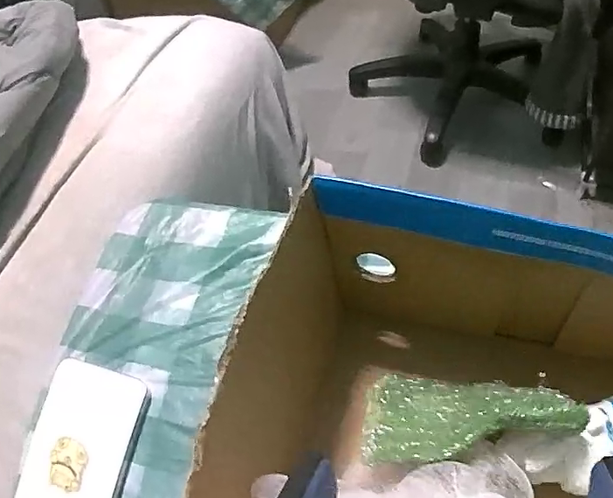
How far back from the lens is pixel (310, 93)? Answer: 154.9 centimeters
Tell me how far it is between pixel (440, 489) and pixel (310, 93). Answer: 147.0 centimeters
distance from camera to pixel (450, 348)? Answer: 29.2 centimeters
